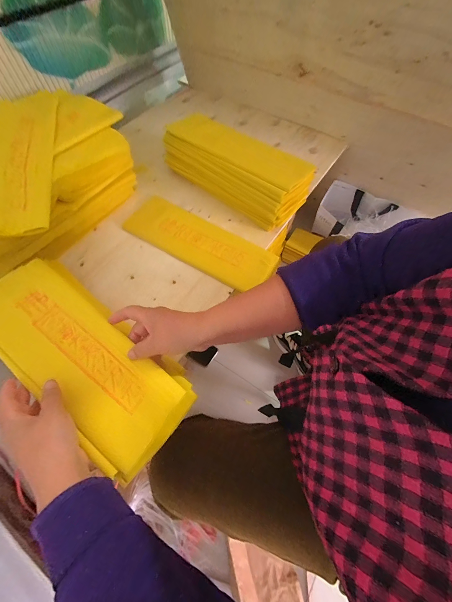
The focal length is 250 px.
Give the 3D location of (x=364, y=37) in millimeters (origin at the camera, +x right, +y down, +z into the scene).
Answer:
(301, -572, 541)

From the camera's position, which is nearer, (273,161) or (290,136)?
(273,161)

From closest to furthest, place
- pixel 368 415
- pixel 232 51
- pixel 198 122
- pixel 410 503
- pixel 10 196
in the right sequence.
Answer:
pixel 410 503, pixel 368 415, pixel 10 196, pixel 198 122, pixel 232 51

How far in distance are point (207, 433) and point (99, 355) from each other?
0.682 feet

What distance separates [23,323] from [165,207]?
38.7 cm

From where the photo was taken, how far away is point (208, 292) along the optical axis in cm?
52.3

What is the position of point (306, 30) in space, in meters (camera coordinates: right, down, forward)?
(0.190, -0.638, 0.589)

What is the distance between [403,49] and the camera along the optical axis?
0.531 metres

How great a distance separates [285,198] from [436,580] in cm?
51.6

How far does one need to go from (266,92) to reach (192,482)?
1018 mm

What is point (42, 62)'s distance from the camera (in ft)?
1.974

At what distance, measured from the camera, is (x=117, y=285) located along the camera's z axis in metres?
0.532

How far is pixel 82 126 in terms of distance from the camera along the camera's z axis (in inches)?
20.52

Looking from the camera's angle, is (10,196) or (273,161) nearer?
(10,196)

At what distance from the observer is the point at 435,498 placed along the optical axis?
0.471 ft

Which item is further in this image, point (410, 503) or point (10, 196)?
point (10, 196)

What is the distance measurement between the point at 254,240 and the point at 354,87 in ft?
1.587

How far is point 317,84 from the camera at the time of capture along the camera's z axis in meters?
0.689

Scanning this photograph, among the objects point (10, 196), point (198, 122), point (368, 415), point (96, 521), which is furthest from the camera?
point (198, 122)

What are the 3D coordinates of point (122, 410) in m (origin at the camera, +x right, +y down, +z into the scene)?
(-0.128, 0.136, 0.310)

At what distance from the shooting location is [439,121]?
0.596 meters

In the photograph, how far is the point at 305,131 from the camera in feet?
2.661

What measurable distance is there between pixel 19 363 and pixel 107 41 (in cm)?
89.2
